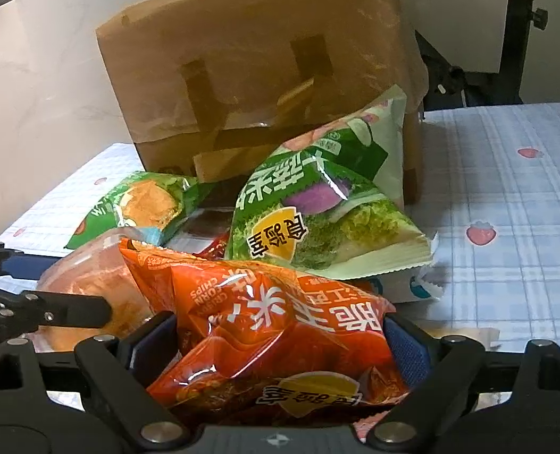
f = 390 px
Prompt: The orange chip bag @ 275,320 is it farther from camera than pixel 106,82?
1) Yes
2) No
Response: 2

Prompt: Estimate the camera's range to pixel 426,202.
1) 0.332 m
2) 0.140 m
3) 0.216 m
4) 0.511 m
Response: 1

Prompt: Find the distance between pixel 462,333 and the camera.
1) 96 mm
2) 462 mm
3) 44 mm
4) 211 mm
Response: 4

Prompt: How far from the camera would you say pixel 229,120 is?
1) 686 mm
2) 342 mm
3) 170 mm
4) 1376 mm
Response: 2

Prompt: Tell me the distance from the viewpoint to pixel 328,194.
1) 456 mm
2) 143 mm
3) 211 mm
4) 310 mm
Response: 3

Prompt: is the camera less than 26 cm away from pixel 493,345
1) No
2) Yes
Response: 2

